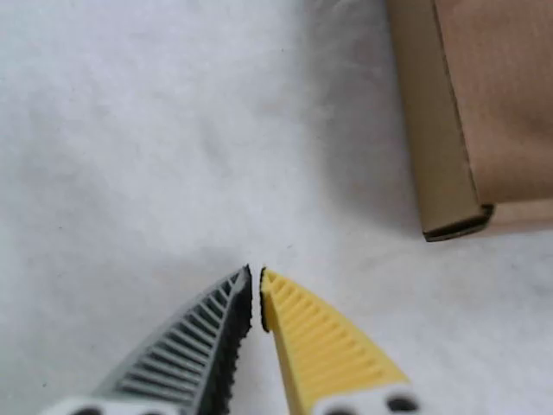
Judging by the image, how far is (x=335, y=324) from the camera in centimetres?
9.9

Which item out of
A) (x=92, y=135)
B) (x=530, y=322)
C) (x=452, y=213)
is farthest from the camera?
(x=92, y=135)

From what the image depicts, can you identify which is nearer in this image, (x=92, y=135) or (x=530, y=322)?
(x=530, y=322)

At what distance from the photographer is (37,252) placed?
16.0 centimetres

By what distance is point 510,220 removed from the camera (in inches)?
3.73

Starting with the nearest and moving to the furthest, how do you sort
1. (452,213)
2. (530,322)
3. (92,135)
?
1. (452,213)
2. (530,322)
3. (92,135)

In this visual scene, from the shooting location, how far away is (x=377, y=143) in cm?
16.0

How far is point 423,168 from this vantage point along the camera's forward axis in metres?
0.142

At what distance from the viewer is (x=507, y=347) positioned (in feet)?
0.466

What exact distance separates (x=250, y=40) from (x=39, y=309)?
0.143 meters

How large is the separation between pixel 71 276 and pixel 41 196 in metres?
0.037

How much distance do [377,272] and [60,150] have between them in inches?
5.60

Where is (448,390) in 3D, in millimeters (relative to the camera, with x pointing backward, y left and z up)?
(-141, -61, -66)

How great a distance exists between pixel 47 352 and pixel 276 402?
91 mm

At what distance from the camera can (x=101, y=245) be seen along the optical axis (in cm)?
15.9

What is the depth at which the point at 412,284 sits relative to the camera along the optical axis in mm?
149

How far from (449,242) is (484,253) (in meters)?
0.013

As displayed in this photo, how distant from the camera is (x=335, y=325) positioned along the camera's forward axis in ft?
0.323

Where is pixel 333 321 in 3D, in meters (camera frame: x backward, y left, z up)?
(-0.100, -0.014, -0.029)

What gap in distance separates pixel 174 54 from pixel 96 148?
0.053 m

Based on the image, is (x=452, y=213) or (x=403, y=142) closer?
(x=452, y=213)

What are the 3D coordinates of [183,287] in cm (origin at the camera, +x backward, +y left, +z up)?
(-15.4, 3.7, -3.1)

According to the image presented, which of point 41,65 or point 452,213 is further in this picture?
point 41,65
